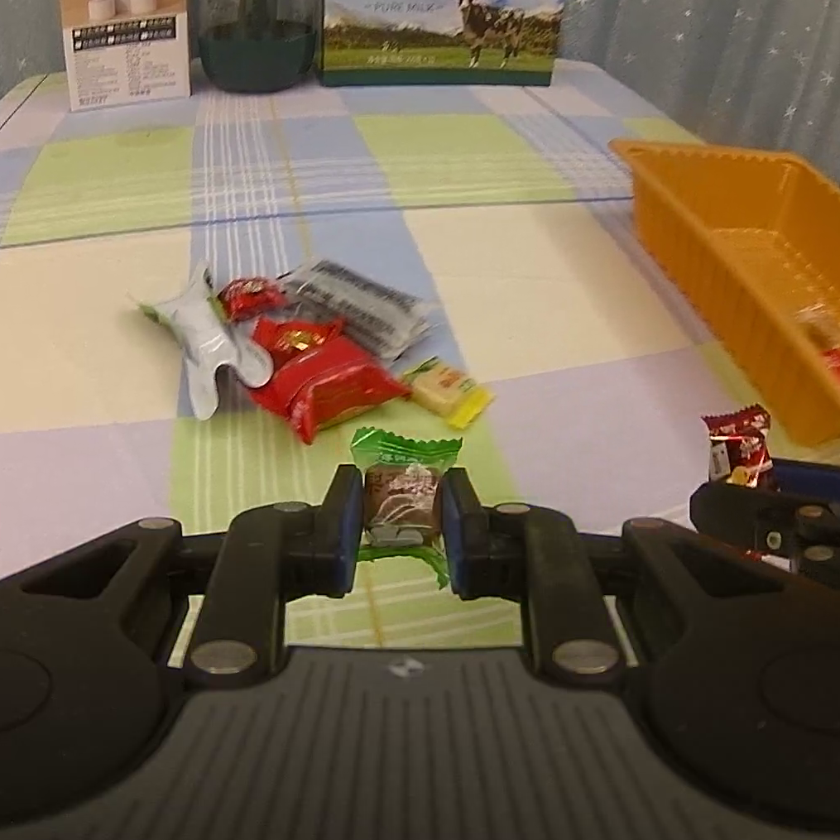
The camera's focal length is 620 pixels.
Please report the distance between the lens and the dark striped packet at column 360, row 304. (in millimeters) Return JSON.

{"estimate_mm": 325}

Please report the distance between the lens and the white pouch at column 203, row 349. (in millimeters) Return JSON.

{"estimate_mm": 289}

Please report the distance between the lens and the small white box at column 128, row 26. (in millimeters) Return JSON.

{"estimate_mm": 530}

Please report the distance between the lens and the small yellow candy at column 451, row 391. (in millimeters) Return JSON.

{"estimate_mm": 297}

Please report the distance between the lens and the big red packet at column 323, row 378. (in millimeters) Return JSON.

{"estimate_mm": 269}

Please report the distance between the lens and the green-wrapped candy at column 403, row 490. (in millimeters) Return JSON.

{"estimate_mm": 140}

